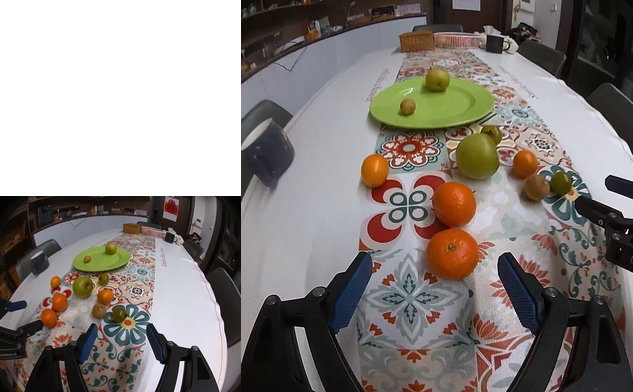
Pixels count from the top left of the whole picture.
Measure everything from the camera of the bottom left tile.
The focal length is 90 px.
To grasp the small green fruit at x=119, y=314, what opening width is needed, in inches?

1.1

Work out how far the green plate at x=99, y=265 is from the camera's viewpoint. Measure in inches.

11.6

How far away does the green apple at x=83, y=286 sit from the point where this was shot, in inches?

7.2

